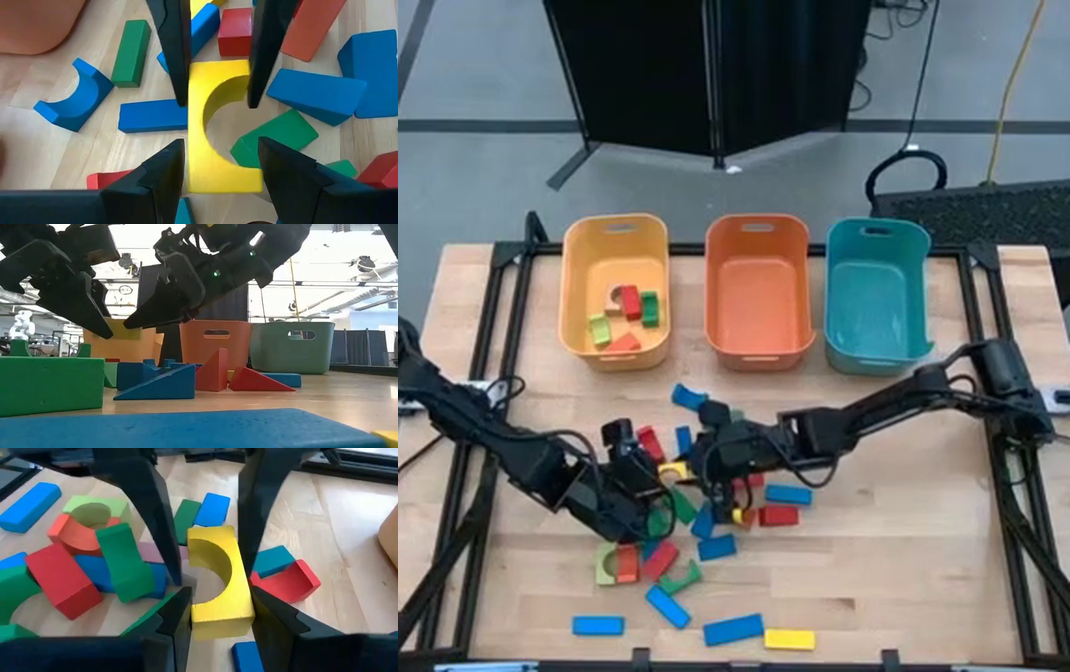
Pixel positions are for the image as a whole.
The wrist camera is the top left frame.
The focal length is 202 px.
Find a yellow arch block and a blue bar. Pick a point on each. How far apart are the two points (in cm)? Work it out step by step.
Yellow arch block: at (196, 130), depth ~ 8.4 cm
Blue bar: at (149, 115), depth ~ 17.2 cm
Offset across the image ~ 4.2 cm
Depth offset = 17.2 - 8.4 = 8.8 cm
Total distance = sqrt(offset across the image**2 + depth offset**2) = sqrt(4.2**2 + 8.8**2) = 9.8 cm
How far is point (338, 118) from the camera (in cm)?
14.3
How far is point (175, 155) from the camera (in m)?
0.082
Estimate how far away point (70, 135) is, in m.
0.193
